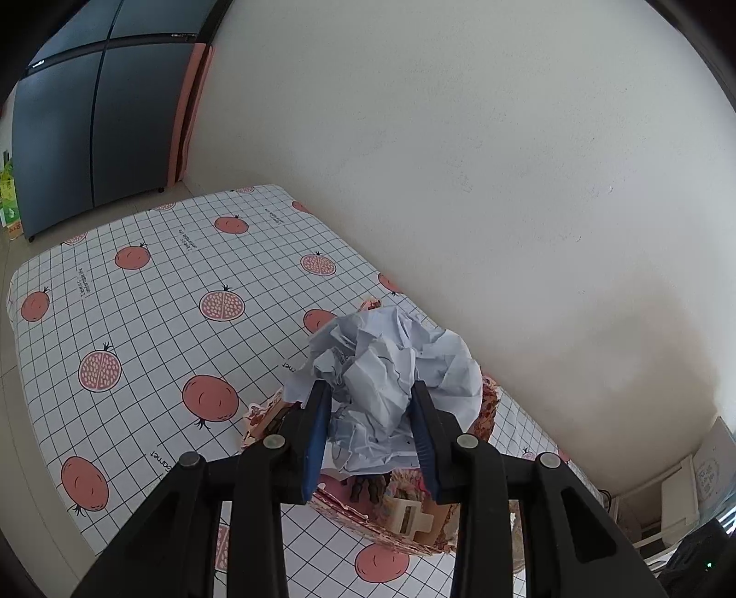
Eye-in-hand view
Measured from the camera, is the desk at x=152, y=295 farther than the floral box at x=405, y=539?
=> Yes
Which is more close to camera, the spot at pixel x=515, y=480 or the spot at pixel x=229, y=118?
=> The spot at pixel x=515, y=480
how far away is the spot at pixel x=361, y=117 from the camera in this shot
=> About 571 mm
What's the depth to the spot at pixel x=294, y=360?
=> About 383 mm
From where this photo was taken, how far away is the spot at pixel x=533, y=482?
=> About 56 mm
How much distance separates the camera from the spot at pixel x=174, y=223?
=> About 452 mm
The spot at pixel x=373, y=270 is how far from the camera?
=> About 614 mm
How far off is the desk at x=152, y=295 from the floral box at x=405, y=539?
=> About 450 mm
